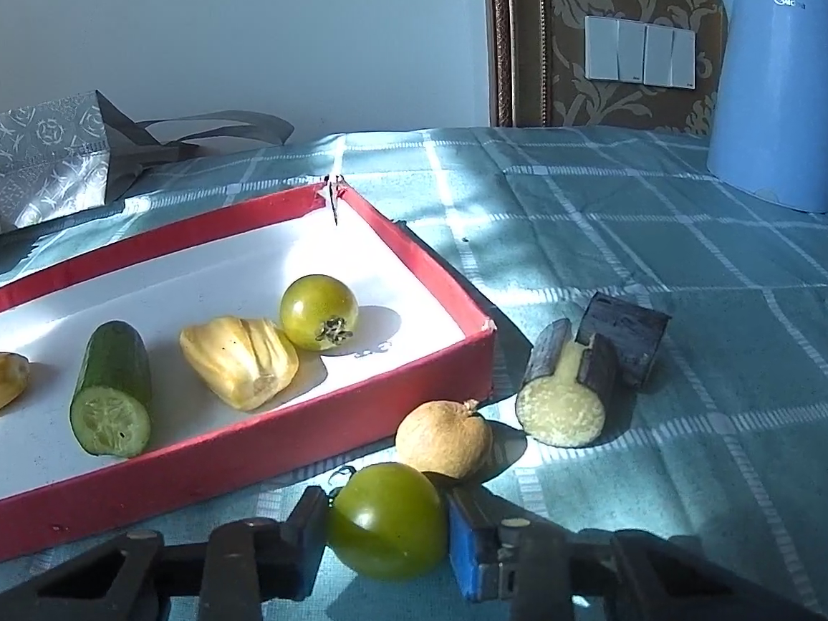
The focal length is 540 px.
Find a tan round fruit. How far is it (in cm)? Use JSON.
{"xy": [445, 439], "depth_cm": 16.8}
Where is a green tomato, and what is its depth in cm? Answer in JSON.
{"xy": [385, 520], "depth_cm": 13.2}
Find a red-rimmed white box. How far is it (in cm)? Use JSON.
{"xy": [286, 236], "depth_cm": 32.5}
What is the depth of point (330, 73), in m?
0.659
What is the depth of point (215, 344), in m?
0.213
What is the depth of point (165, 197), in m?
0.451
